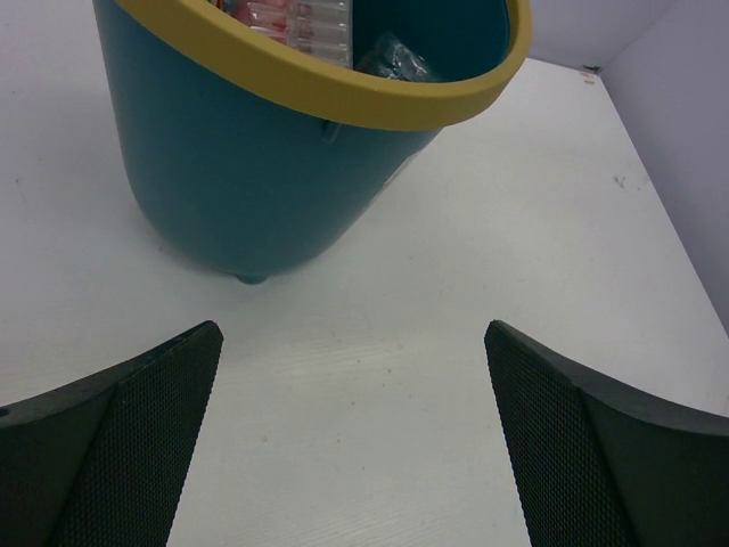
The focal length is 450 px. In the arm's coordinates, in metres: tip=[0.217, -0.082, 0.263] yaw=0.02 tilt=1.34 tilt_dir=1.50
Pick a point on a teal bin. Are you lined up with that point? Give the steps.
Teal bin: at (239, 177)
Where the gripper would land if lowered vertically: (233, 442)
Gap right in the picture ≈ -0.040 m
Gap up in the picture ≈ 0.114 m
Picture right, in the arm's axes = (cos(yaw), sin(yaw)) = (cos(0.02), sin(0.02)) = (1.000, 0.020)
Picture up, in the arm's axes = (-sin(yaw), cos(yaw)) = (-0.020, 1.000)
Move = gap right · picture right + gap up · picture up = -0.040 · (1.000, 0.020) + 0.114 · (-0.020, 1.000) = (-0.042, 0.113) m
New position = tip + move = (0.217, -0.082) + (-0.042, 0.113) = (0.175, 0.031) m
Length of the move = √((-0.042)² + 0.113²) = 0.121 m
Lined up (within 0.02 m)? 0.121 ≥ 0.02, so no
